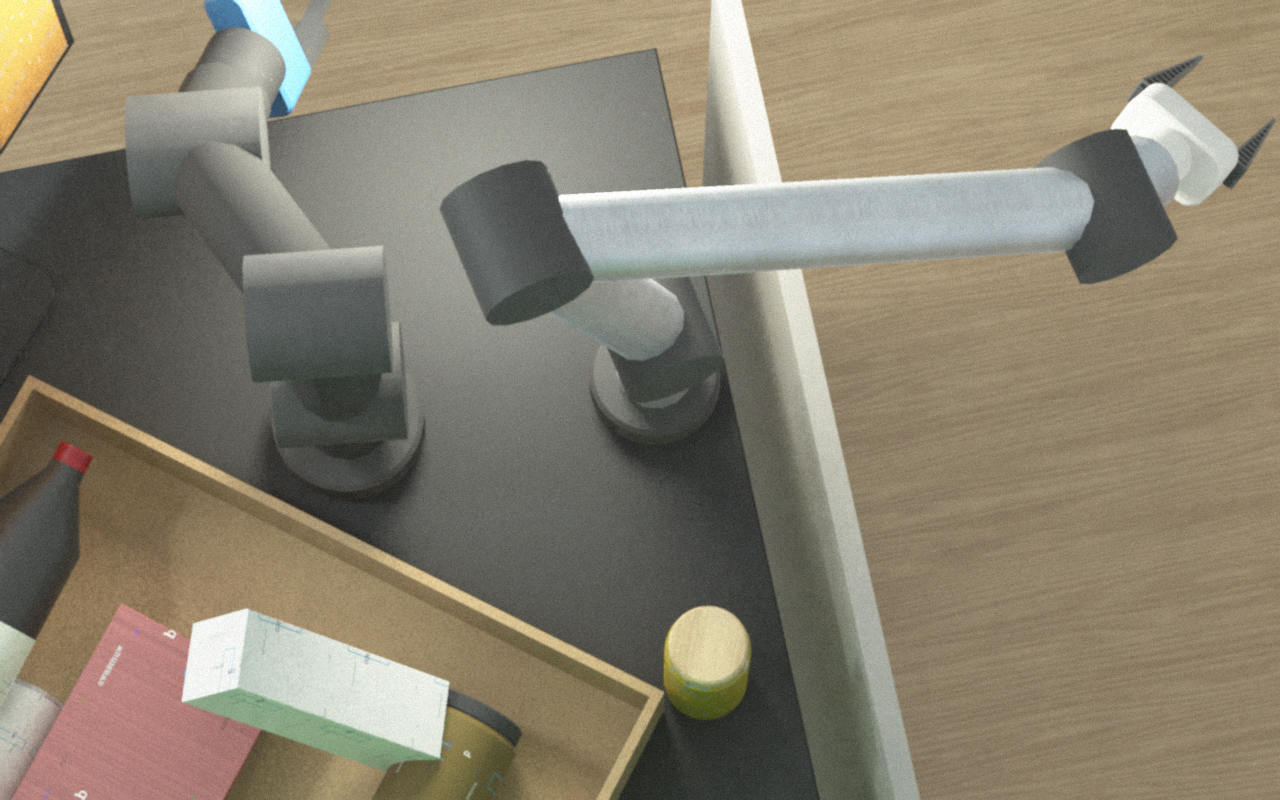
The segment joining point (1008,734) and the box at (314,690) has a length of 130 centimeters.
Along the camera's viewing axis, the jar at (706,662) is 331 centimeters out.
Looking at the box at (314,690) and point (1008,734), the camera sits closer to the box at (314,690).
